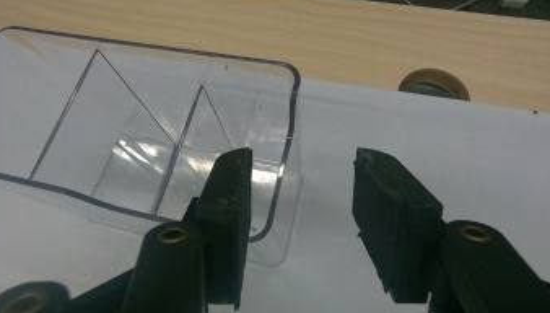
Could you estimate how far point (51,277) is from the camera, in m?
Approx. 0.205 metres

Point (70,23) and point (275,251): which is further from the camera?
Point (70,23)

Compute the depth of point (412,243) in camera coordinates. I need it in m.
Approx. 0.071 metres

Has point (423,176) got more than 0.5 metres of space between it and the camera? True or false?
False

